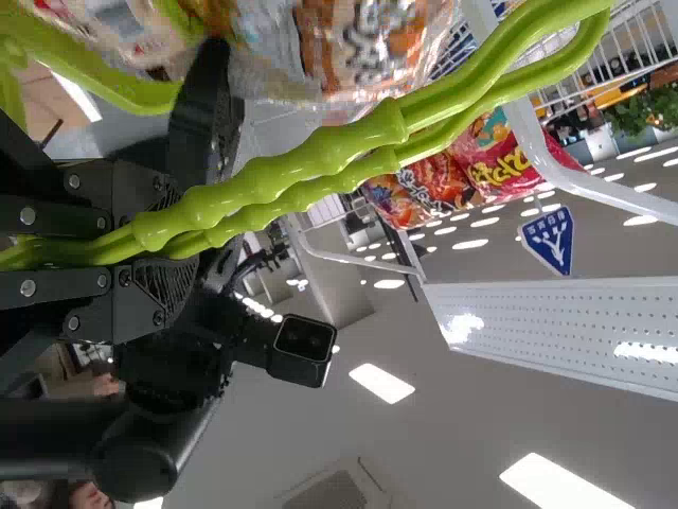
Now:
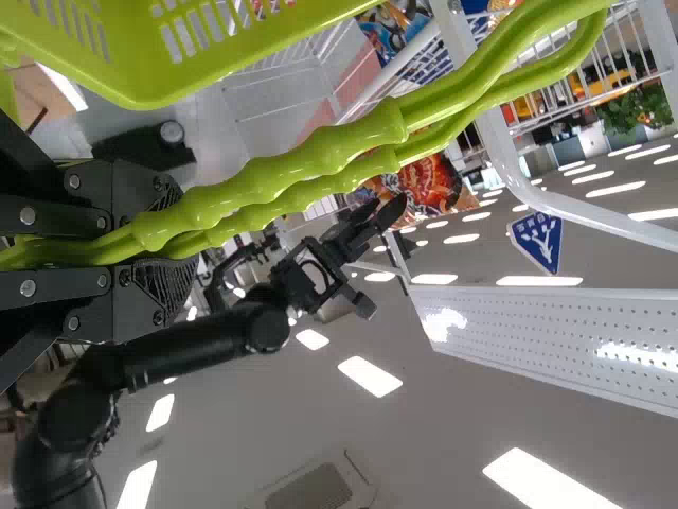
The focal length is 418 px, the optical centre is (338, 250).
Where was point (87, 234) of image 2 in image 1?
on the gripper
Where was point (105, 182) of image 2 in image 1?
on the gripper
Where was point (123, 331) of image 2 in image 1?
on the gripper
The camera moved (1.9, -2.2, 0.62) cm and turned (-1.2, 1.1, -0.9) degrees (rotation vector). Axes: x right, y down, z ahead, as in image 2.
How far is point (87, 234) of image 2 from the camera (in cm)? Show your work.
In image 1: it moves with the camera, so can't triangulate
Depth by eye ≈ 14.6 cm
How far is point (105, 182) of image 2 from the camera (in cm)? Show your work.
In image 1: it moves with the camera, so can't triangulate
Depth by eye ≈ 15.5 cm
